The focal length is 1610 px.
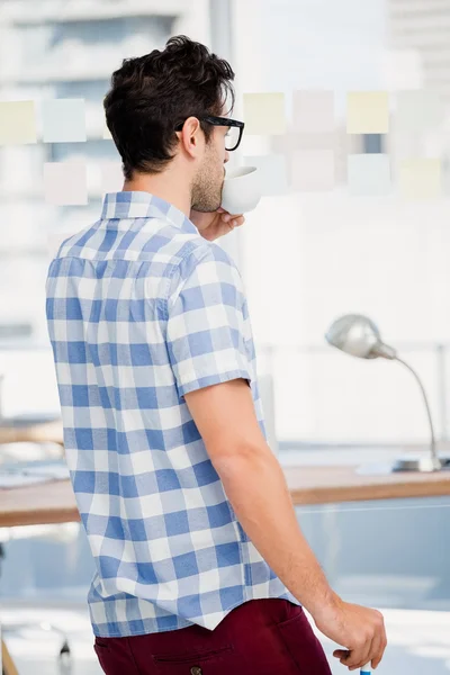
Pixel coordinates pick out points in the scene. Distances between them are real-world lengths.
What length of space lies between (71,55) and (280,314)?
4.49 feet

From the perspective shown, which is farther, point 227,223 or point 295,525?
point 227,223

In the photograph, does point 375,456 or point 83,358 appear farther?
point 375,456

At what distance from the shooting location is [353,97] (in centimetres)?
452

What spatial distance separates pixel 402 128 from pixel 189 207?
13.8ft

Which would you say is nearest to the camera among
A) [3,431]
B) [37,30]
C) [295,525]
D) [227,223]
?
[295,525]

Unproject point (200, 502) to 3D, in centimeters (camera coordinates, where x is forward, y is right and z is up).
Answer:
(172, -3, -18)

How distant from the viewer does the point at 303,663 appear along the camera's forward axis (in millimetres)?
1801

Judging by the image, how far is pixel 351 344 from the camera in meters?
3.77

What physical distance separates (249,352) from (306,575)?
269 mm

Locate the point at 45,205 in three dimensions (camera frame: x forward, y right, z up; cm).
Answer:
(671, -75, 55)

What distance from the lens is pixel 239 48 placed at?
20.5 ft

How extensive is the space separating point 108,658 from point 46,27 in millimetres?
4700

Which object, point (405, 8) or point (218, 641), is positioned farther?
point (405, 8)

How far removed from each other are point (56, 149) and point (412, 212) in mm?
1489

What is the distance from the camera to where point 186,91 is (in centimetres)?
186

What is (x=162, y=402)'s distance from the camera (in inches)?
67.1

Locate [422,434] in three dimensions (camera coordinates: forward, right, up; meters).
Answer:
(7.05, 0.87, -0.43)

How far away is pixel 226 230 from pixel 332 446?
4467 mm

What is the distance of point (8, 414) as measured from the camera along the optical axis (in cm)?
672

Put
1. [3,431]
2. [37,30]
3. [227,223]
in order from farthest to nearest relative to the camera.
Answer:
[37,30]
[3,431]
[227,223]

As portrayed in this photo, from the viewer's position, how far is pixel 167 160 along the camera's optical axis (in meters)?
1.86

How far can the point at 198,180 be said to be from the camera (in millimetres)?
1897
